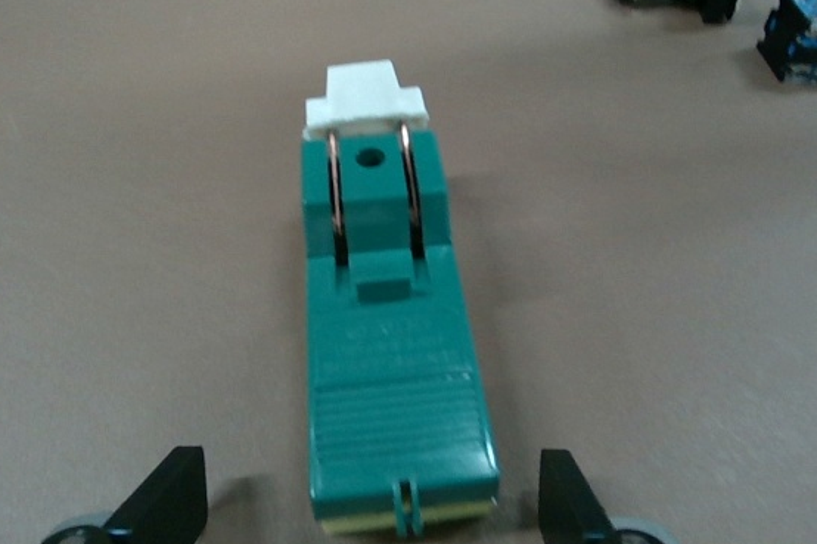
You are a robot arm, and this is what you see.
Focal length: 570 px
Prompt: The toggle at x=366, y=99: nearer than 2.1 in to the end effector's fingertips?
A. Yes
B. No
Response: B

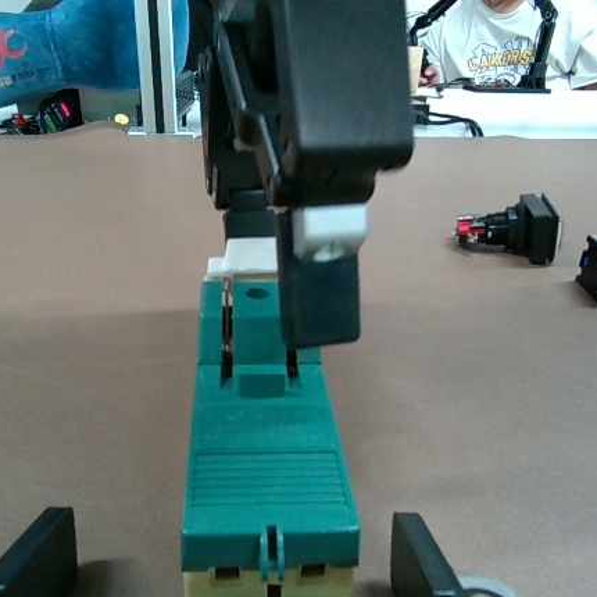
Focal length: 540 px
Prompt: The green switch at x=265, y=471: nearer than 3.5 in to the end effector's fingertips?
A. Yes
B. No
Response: A

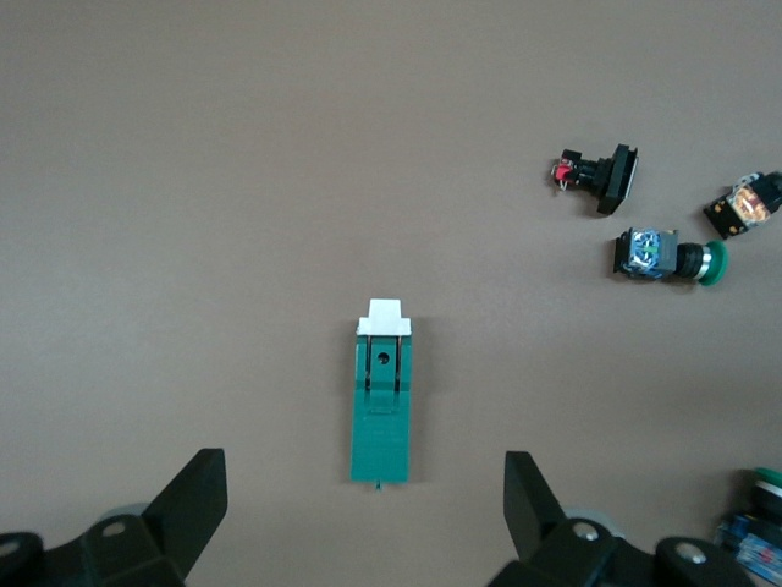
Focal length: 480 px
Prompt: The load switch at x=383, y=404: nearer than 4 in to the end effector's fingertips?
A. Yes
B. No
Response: B

